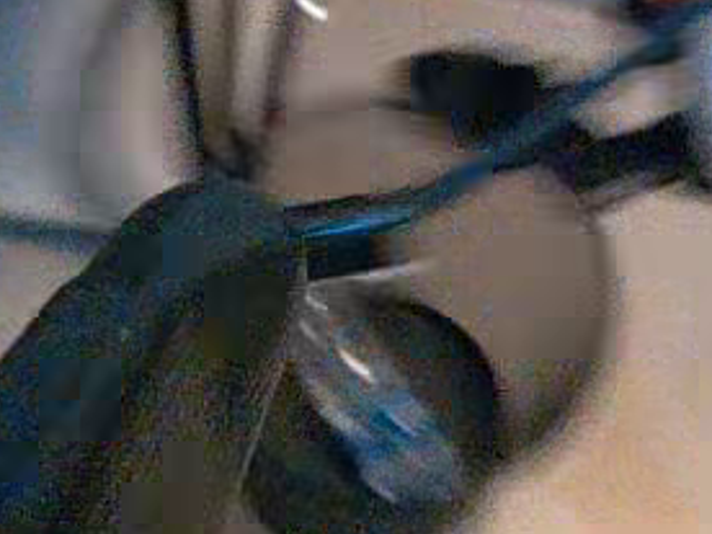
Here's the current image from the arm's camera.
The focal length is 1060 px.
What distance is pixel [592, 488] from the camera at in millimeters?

About 804 mm.

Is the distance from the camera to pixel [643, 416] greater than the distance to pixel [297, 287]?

yes

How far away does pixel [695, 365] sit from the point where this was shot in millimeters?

The depth is 831 mm.

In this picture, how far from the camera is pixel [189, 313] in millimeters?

I'd say 77 mm.

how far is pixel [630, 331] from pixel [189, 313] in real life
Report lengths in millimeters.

Estimated: 793 mm.

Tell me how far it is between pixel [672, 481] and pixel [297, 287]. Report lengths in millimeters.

Best guess: 756 mm.

